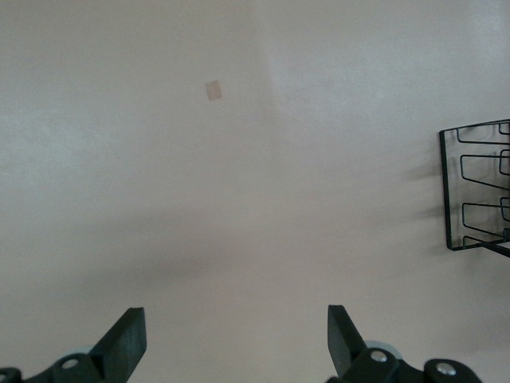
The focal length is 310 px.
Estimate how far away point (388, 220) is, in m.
0.570
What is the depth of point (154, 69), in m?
0.517
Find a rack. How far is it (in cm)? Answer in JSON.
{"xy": [475, 152], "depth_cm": 55.3}
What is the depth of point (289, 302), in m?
0.589
